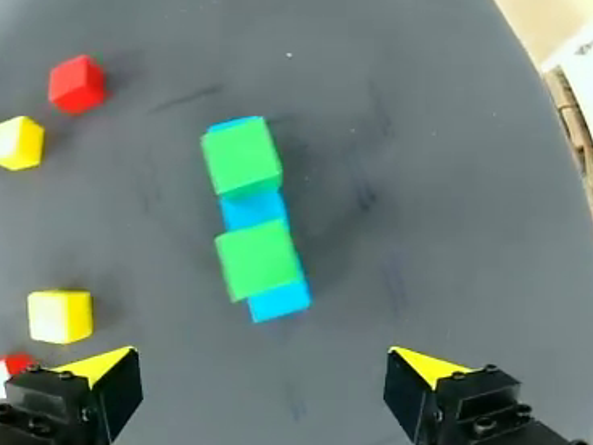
need width of the green cube at (258, 257) Answer: 3 cm
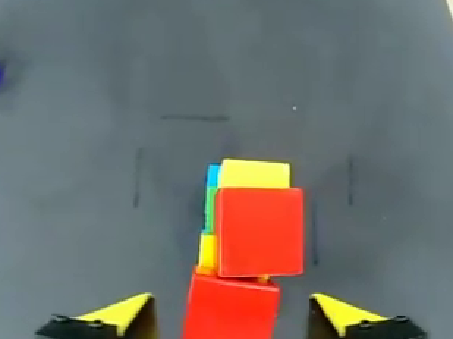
need width of the red cube at (257, 220) Answer: 3 cm
